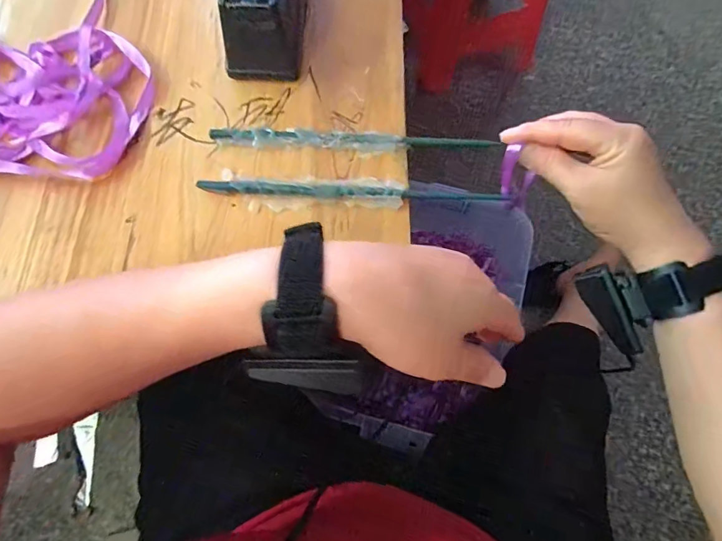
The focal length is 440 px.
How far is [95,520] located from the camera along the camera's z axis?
2.943 feet

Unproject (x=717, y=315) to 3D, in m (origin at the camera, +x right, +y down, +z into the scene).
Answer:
(0.230, 0.029, 0.285)

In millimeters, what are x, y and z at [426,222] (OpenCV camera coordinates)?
(136, -100, 917)

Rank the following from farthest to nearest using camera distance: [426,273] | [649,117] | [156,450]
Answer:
[649,117] → [156,450] → [426,273]

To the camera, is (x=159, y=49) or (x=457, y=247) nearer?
(x=159, y=49)

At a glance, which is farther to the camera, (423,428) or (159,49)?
(423,428)

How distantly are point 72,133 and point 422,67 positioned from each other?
3.460 ft

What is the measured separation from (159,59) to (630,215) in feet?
1.291

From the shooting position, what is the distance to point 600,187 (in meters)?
0.315

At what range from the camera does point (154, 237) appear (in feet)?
1.060

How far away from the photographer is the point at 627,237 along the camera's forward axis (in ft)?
1.029

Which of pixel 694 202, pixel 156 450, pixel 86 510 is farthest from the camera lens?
pixel 694 202

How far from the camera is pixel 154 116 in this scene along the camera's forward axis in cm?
36.0

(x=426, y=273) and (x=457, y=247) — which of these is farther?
(x=457, y=247)

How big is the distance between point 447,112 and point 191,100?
1.034 meters

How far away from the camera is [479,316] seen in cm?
25.1

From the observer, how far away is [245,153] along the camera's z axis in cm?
34.3

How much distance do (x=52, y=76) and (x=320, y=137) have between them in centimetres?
22.5

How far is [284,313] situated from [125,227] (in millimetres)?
192

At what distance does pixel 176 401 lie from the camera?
1.737 ft

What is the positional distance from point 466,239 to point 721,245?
722mm

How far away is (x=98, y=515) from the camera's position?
2.962ft

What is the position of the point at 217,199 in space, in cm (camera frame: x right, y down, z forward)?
(-10.7, -5.3, 33.1)
